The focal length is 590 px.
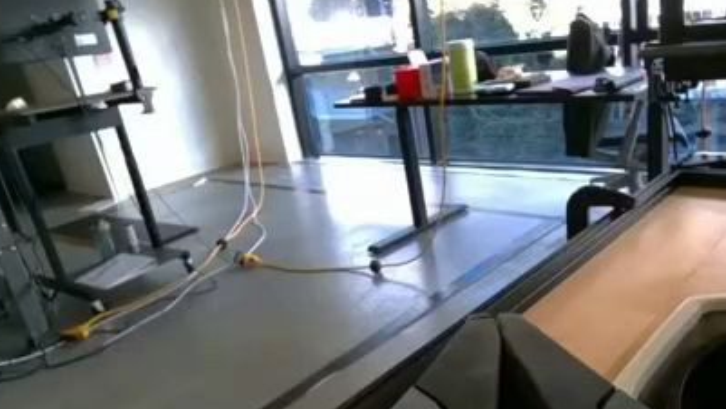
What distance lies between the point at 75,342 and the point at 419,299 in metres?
1.532

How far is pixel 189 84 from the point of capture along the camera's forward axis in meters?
5.152

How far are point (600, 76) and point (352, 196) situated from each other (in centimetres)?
218.8

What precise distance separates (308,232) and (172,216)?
1.294 m

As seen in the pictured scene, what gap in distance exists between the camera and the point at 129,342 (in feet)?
8.620

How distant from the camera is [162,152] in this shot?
16.527 ft

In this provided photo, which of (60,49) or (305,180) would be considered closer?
(60,49)

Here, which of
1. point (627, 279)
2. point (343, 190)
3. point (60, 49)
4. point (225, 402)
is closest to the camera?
point (627, 279)

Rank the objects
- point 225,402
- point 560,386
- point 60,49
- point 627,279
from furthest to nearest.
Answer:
point 60,49
point 225,402
point 627,279
point 560,386

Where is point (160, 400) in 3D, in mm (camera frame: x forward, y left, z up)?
(2117, 702, -691)

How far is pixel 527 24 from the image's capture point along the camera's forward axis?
3.605m

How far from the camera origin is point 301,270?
3091mm

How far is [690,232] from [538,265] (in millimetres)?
185

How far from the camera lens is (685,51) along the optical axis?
3.351 ft

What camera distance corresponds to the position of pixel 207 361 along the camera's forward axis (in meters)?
2.330

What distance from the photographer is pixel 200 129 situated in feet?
17.255

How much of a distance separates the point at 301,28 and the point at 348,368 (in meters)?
3.702

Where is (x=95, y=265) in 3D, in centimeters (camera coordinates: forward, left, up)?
(328.8, 140.3, -32.8)

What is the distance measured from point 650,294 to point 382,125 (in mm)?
4314

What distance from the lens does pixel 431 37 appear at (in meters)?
4.209

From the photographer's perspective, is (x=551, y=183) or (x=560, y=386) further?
(x=551, y=183)

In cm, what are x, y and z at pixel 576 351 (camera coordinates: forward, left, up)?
(40.6, -15.6, -10.8)
